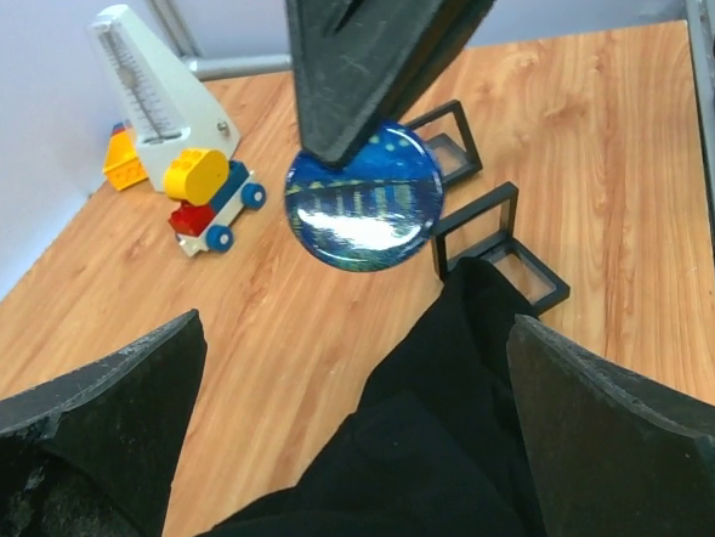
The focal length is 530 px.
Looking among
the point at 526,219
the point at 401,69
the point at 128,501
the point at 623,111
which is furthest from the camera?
the point at 623,111

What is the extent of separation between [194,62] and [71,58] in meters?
0.20

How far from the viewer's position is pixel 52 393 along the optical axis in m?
0.09

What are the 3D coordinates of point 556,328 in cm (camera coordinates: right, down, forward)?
(14.0, 4.2, 36.8)

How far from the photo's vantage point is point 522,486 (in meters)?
0.26

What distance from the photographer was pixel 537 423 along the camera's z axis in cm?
12.2

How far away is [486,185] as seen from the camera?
48.7 cm

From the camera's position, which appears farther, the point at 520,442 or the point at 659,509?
the point at 520,442

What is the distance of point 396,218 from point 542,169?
388 mm

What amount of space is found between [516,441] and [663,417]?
21.8 cm

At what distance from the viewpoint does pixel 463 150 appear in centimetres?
52.2

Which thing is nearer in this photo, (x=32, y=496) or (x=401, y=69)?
(x=32, y=496)

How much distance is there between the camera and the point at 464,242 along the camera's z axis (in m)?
0.45

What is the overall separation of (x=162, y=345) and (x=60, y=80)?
71.7 centimetres

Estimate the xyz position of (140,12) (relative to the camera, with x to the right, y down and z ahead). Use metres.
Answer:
(-0.333, -0.391, 0.796)

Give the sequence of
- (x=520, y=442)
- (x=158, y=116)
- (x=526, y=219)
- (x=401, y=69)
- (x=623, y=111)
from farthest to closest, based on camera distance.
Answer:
1. (x=158, y=116)
2. (x=623, y=111)
3. (x=526, y=219)
4. (x=520, y=442)
5. (x=401, y=69)

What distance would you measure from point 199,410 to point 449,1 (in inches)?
14.47

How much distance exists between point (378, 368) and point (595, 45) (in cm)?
46.1

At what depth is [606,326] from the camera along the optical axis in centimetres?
35.9

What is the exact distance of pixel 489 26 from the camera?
27.44 inches

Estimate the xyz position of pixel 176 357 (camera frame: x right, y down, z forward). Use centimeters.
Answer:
(-4.3, 2.1, 12.4)

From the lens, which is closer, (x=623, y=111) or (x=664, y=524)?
(x=664, y=524)

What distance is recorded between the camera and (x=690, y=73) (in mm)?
504
